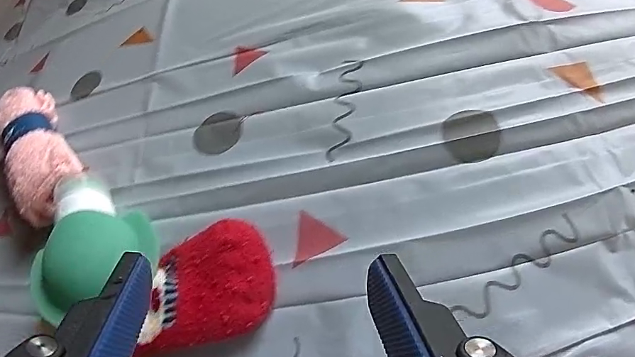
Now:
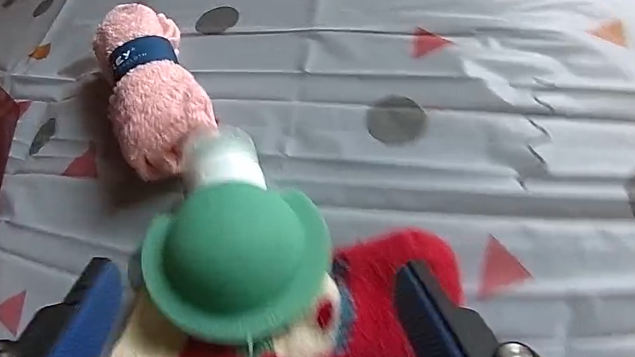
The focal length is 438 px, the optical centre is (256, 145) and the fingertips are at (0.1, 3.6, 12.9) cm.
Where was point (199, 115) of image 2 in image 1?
[62, 167]
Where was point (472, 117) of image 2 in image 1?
[283, 112]
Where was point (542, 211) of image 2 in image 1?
[353, 178]
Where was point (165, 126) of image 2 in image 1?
[39, 182]
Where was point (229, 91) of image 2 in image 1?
[94, 142]
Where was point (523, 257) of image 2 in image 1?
[336, 223]
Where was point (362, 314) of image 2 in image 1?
[184, 297]
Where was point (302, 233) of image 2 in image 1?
[135, 241]
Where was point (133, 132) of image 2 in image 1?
[18, 191]
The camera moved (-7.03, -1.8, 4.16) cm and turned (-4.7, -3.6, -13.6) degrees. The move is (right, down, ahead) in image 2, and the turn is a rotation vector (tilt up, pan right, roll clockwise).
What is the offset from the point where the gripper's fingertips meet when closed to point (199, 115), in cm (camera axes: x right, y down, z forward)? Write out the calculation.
Same point in image 1: (62, 167)
Lens distortion: too large to triangulate
Depth by eye ≈ 20.6 cm
Right of the camera = (x - centre x) * depth / focal length = (199 - 256) * 20.6 / 438 = -2.7 cm
Down from the camera = (y - centre y) * depth / focal length = (115 - 145) * 20.6 / 438 = -1.4 cm
From the fingertips = (right, down, depth) - fingertips = (-2.7, -1.4, 20.6) - (0.1, 3.6, 12.9) = (-2.8, -5.0, 7.7) cm
Between the fingers? no
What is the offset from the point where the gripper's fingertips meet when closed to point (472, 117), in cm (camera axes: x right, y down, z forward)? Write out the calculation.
Same point in image 1: (283, 112)
Lens distortion: too large to triangulate
Depth by eye ≈ 19.6 cm
Right of the camera ≈ 10.6 cm
Down from the camera ≈ -1.4 cm
From the fingertips = (right, down, depth) - fingertips = (10.6, -1.4, 19.6) - (0.1, 3.6, 12.9) = (10.5, -5.0, 6.7) cm
Between the fingers? no
